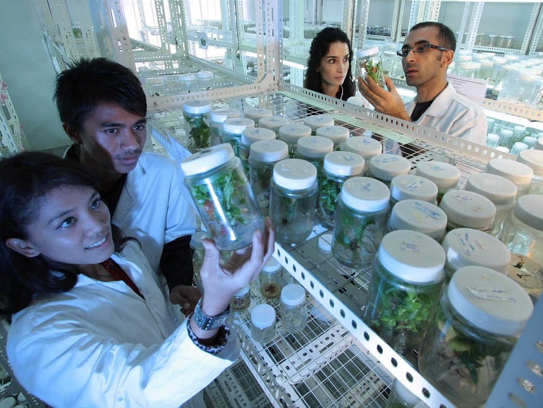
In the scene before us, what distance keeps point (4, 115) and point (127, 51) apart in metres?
2.82

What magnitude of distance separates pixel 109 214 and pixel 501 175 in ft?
3.35

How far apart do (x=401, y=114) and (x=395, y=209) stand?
86 cm

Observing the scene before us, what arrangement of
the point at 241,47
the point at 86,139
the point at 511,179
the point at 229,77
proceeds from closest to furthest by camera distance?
the point at 511,179
the point at 86,139
the point at 229,77
the point at 241,47

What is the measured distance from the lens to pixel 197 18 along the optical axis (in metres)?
6.58

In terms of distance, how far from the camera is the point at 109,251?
90 cm

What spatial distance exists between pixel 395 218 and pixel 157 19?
2882 millimetres

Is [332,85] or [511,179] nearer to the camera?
[511,179]

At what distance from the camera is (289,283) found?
140cm

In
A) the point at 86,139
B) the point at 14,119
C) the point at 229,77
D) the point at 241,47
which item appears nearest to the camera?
the point at 86,139

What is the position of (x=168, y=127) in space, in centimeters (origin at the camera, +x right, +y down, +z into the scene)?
(-40, -31, 130)

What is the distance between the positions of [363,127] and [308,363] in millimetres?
844

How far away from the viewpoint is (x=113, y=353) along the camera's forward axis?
689 millimetres

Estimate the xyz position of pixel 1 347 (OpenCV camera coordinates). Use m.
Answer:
(-1.09, 0.58, 1.40)

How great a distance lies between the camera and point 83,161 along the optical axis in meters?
1.24

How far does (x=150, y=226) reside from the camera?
1.42 m

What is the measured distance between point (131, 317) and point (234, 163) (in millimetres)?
624

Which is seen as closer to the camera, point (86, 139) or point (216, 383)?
point (86, 139)

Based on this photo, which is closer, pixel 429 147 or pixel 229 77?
pixel 429 147

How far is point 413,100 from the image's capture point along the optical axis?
1796mm

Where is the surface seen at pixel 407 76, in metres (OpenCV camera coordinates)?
(0.72, -0.67, 1.60)

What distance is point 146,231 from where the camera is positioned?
1419mm

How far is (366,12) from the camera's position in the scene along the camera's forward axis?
7.22ft
